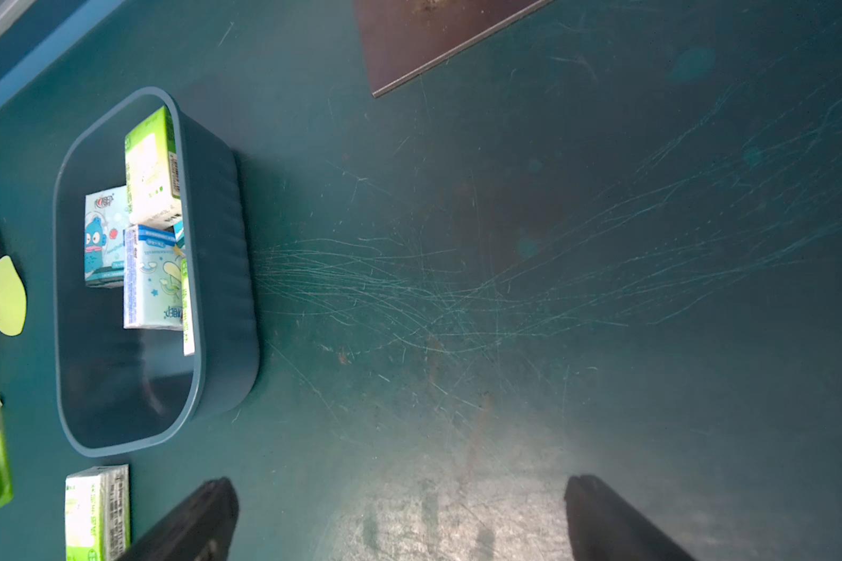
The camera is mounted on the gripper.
Prompt: How far sideways must you move the gripper to be aligned with the light-blue cartoon pocket tissue packet at pixel x=153, y=299, in centimeters?
Response: left 18.7

Prompt: How much further along its pointing direction must the tool tip go to reach the level of the light-blue cartoon pocket tissue packet at pixel x=153, y=299, in centimeters? Leave out the unit.
Response: 18.4

